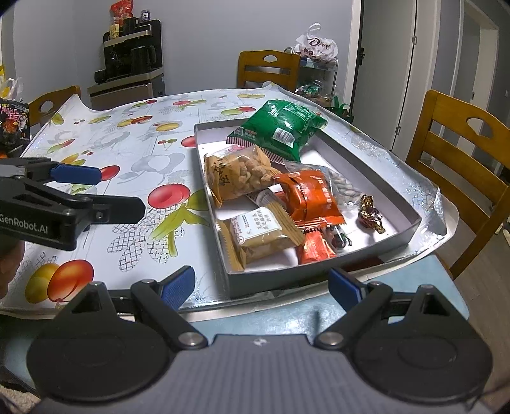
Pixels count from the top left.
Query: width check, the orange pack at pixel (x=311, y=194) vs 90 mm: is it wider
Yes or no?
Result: No
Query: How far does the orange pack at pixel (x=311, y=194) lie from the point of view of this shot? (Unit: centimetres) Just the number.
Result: 21.0
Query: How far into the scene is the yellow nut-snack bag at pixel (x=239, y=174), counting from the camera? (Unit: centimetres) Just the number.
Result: 23.4
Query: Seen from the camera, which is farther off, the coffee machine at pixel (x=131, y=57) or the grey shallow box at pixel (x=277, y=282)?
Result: coffee machine
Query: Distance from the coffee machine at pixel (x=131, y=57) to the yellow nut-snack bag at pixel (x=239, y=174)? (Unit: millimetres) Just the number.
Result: 1447
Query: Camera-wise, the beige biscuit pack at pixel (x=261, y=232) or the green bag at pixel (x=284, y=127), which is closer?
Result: beige biscuit pack
